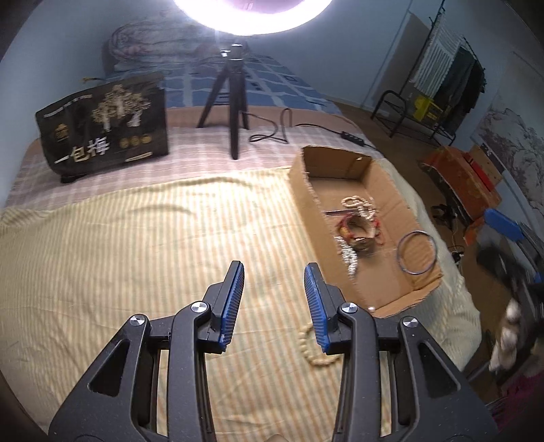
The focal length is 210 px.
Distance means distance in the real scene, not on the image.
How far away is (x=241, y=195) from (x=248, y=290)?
0.457 ft

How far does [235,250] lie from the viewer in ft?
0.818

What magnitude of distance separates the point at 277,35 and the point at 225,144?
1411 mm

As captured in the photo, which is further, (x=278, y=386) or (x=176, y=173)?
(x=176, y=173)

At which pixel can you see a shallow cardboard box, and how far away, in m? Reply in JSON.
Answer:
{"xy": [344, 159], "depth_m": 0.351}

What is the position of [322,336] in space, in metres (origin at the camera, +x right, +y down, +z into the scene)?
(0.019, 0.047, 0.069)

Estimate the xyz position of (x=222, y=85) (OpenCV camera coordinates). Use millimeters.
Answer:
(-91, -233, 322)

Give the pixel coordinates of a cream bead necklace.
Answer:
[314, 350]

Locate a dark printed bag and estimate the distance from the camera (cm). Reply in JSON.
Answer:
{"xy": [106, 125], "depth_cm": 22.4}

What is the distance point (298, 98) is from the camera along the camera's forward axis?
678 millimetres

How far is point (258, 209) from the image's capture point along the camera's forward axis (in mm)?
296

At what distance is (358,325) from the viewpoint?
6.6 cm

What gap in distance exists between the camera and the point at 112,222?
222 mm

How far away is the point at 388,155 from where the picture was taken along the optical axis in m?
1.333

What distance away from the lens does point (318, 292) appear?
91mm

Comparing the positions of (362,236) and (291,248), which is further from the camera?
(362,236)

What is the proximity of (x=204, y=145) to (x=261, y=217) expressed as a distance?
0.620 feet

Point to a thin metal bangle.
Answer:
(417, 252)

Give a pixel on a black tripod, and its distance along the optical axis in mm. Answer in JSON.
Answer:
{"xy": [234, 101], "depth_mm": 313}

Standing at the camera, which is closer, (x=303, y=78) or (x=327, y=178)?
(x=327, y=178)

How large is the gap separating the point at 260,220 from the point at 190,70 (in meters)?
0.810

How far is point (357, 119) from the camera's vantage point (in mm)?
1611
